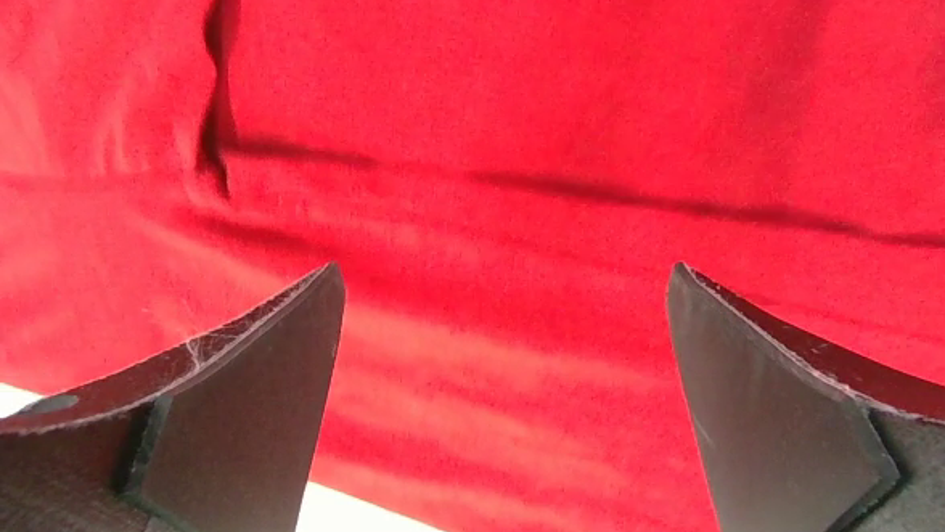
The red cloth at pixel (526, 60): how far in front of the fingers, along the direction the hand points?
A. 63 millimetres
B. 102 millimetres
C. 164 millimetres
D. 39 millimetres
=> A
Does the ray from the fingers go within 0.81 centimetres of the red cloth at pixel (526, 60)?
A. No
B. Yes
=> A
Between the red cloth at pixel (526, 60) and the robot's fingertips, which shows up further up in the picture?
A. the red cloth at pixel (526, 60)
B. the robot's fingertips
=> A
